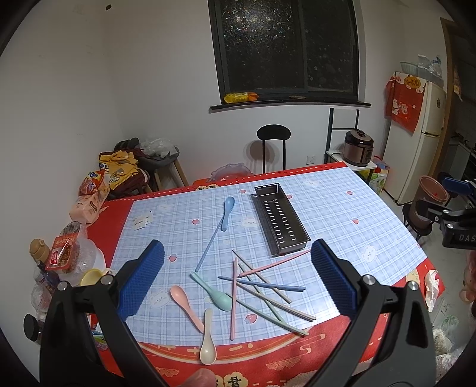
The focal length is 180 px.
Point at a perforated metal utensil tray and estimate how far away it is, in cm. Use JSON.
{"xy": [290, 235], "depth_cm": 53.6}
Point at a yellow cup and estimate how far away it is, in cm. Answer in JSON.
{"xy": [91, 276], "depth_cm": 35.2}
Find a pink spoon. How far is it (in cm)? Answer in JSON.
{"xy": [177, 293], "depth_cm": 39.7}
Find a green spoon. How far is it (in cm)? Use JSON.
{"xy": [219, 297], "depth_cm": 38.6}
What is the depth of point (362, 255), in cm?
43.1
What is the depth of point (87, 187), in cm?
67.6
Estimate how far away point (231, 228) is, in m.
0.59
